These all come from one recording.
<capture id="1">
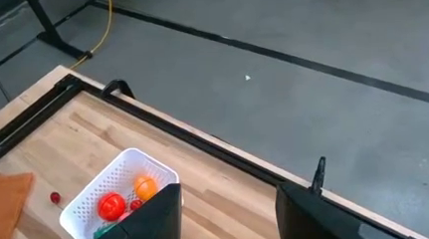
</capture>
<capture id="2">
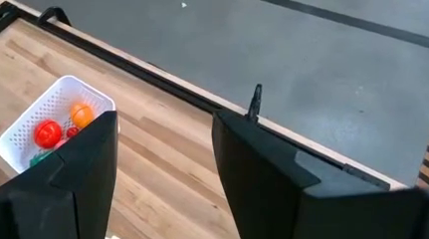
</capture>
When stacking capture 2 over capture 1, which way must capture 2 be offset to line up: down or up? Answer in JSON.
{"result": "down"}
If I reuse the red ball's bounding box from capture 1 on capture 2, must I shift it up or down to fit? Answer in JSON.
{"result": "up"}
